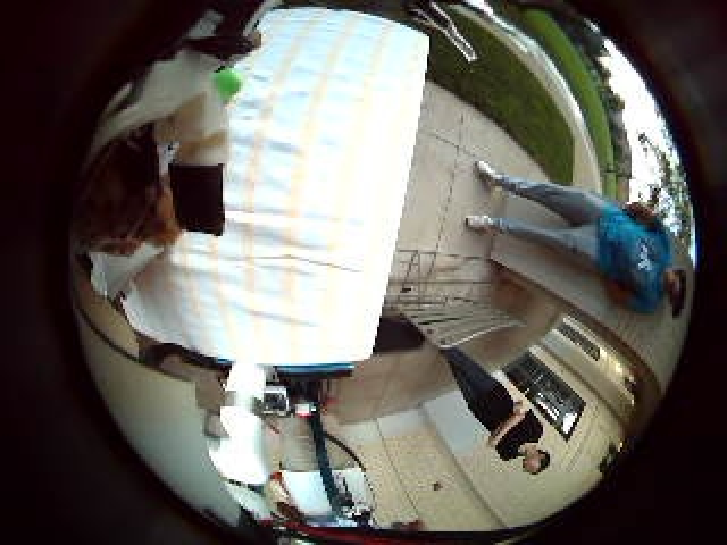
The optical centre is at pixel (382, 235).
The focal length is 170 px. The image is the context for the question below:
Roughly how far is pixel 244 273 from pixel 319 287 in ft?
0.401

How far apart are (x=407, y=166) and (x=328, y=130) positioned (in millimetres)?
130

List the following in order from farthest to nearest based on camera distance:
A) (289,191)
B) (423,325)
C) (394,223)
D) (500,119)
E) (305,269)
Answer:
(500,119) > (423,325) > (394,223) > (305,269) > (289,191)

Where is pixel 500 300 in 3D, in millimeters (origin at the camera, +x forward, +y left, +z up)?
(1825, -1525, -617)

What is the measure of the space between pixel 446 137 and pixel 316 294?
4.056ft

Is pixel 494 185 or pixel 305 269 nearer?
pixel 305 269

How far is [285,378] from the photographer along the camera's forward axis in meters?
0.386

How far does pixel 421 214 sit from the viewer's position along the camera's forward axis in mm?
1106

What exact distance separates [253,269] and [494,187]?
1.656 metres

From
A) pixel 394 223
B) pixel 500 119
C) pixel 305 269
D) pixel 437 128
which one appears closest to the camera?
pixel 305 269

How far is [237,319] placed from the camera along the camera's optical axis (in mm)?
233

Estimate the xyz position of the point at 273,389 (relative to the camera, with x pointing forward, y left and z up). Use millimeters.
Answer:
(414, 361, -469)

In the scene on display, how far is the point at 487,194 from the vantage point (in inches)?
48.61

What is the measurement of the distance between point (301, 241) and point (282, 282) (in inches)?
2.89

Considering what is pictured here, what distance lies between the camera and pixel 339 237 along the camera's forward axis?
0.252 metres

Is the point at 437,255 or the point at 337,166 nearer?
the point at 337,166

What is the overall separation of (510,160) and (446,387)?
11.026 feet

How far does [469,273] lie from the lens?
145.2 cm

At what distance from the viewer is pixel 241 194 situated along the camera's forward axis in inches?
7.33

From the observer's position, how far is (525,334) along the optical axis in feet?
8.976

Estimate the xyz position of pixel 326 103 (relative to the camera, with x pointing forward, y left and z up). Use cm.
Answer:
(18.2, 7.4, 20.5)

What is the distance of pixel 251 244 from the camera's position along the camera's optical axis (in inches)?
8.29

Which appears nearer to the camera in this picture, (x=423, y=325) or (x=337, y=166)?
(x=337, y=166)
